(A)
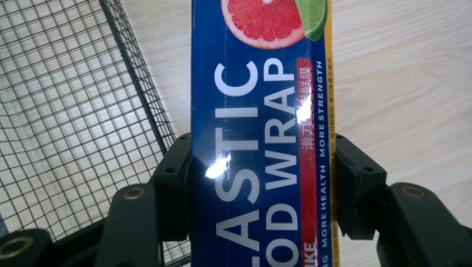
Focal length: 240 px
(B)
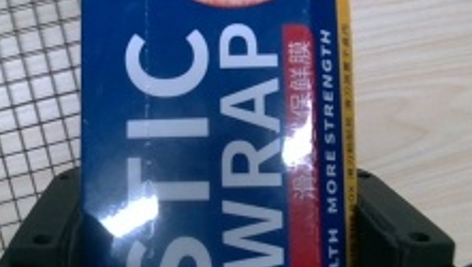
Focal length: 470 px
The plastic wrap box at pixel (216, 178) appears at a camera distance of 0.074 metres.
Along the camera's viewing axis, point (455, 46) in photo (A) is 0.280 metres out.
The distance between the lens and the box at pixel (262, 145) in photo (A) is 0.066 metres.
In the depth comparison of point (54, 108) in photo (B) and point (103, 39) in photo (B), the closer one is point (103, 39) in photo (B).
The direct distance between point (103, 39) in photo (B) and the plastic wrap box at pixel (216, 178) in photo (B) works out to 0.029 metres.
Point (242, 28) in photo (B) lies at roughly 0.078 metres from the camera.
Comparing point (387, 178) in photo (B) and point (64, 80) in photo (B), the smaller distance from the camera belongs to point (64, 80) in photo (B).
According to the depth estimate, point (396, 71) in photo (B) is 0.299 metres from the camera.
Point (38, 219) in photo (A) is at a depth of 0.250 metres.
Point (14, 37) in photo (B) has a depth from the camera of 0.247 metres.
